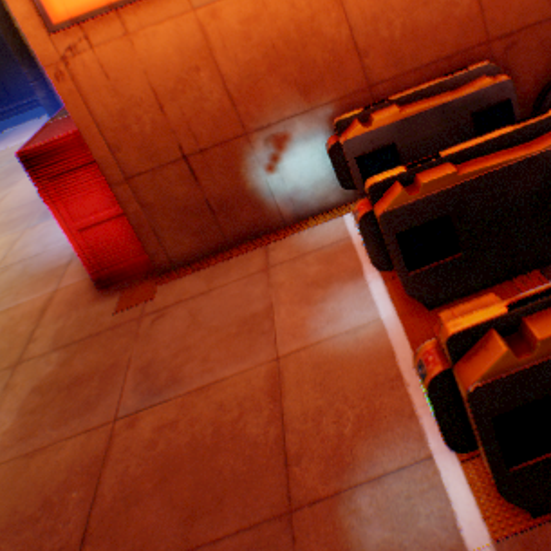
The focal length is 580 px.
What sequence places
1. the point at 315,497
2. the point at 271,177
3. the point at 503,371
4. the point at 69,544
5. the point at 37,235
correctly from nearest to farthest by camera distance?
the point at 503,371, the point at 315,497, the point at 69,544, the point at 271,177, the point at 37,235

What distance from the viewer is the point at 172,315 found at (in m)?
6.62

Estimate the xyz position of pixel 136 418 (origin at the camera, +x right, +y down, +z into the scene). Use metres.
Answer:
(-1.17, 1.16, 5.47)

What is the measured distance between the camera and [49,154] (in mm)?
6770

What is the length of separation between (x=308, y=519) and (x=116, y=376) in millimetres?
2800

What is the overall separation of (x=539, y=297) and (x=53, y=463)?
4.31m

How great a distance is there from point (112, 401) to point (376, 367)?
2.54 meters

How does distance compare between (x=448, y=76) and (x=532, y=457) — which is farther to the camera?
(x=448, y=76)

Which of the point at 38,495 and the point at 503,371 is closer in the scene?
the point at 503,371

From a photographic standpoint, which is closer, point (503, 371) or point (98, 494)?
point (503, 371)

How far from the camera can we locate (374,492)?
12.9 feet

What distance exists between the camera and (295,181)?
6930mm

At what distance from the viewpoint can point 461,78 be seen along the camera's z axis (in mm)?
5873

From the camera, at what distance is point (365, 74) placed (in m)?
6.27

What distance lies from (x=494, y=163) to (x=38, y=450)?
15.2 feet

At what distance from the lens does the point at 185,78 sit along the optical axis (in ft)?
20.3

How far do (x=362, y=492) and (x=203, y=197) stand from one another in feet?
13.3

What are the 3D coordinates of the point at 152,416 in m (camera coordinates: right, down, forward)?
(-1.02, 1.14, 5.40)

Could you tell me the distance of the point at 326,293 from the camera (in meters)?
5.81

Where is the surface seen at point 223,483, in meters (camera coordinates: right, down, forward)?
(-0.34, 1.41, 4.51)

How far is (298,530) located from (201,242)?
13.2ft

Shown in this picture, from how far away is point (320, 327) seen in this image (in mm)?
5426

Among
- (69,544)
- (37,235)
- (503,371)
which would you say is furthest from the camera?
(37,235)
